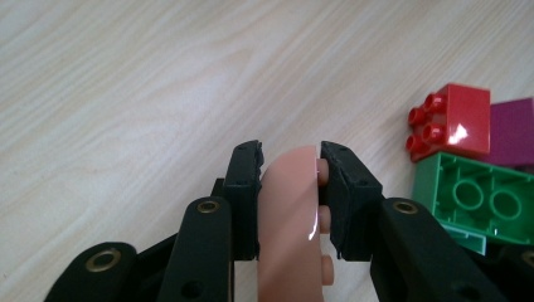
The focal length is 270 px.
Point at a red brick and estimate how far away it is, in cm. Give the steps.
Location: (455, 118)
Endpoints: (448, 83), (448, 152)
Size in the image = 152 - 83 = 69 px
Actual size ≈ 3.3 cm
Depth = focal length * actual size / size in the image = 270 * 3.3 / 69 = 12.9 cm
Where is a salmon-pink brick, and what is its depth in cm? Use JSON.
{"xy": [290, 213], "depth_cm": 9.0}
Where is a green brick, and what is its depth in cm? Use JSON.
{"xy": [481, 199], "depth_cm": 12.0}
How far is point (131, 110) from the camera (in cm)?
16.0
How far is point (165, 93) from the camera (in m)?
0.16
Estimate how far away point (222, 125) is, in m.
0.16
